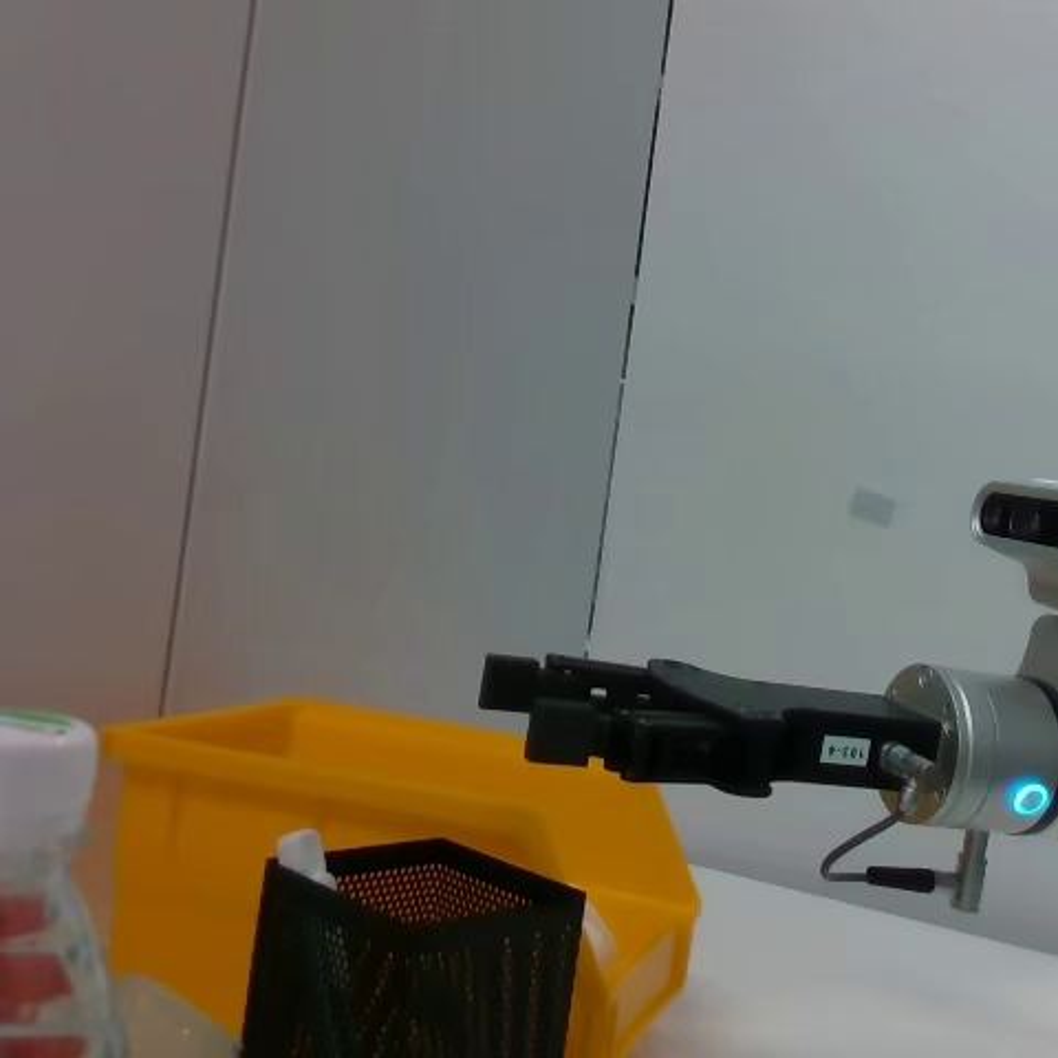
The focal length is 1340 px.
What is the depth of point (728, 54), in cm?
96.6
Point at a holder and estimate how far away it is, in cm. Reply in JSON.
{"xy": [408, 959], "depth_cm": 36.8}
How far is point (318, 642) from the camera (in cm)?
71.4
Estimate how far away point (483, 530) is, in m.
0.845
